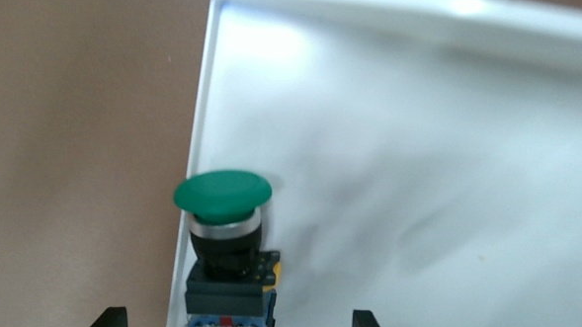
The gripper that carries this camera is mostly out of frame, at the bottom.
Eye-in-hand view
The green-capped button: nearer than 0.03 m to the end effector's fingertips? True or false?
False
